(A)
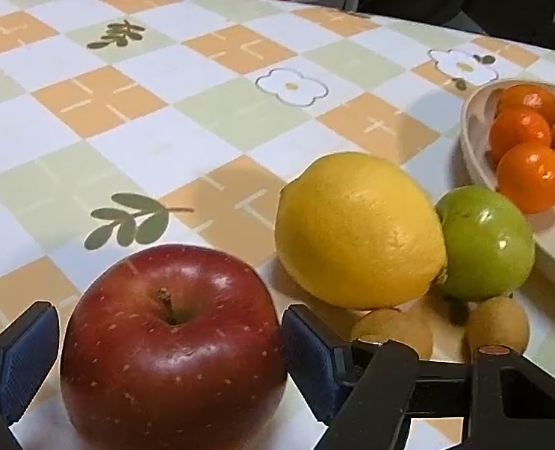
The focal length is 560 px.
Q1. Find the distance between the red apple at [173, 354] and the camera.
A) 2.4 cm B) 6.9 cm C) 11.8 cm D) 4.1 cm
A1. C

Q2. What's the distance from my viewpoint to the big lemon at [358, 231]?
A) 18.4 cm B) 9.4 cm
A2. A

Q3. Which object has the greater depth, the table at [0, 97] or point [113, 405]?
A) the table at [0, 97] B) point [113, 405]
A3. A

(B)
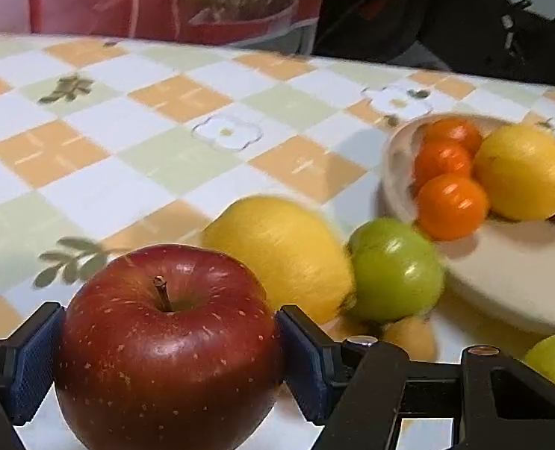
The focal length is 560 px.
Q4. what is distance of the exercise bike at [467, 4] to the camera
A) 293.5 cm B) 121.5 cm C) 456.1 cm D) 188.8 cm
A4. B

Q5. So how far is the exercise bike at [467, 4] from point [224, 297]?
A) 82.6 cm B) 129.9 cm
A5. B

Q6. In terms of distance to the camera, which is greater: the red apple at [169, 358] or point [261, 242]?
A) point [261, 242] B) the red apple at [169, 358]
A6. A

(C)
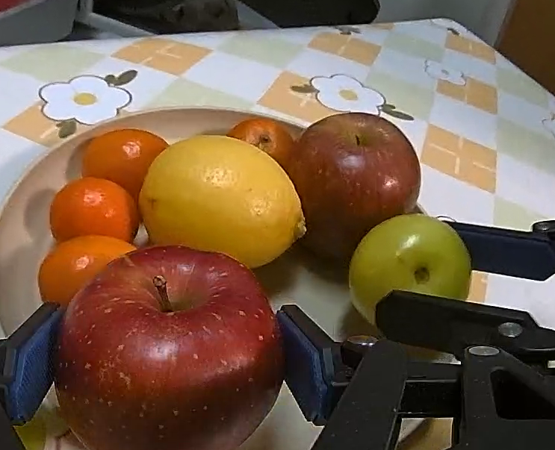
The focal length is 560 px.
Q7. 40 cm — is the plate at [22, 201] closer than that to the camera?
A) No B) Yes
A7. B

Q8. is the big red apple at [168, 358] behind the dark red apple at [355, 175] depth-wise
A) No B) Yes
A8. A

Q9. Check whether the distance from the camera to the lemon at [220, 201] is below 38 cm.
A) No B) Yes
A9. B

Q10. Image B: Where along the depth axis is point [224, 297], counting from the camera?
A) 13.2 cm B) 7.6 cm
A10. A

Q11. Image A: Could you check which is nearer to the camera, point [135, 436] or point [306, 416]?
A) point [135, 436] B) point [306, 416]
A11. A

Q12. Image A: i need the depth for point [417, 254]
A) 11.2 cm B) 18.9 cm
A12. B

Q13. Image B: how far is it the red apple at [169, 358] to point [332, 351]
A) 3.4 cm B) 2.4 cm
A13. A

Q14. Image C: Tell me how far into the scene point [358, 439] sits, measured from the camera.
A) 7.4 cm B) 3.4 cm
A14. A

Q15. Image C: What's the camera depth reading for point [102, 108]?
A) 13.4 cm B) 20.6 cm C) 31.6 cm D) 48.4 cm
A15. C

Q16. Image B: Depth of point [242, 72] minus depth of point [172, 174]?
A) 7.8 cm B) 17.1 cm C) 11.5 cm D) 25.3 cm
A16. C

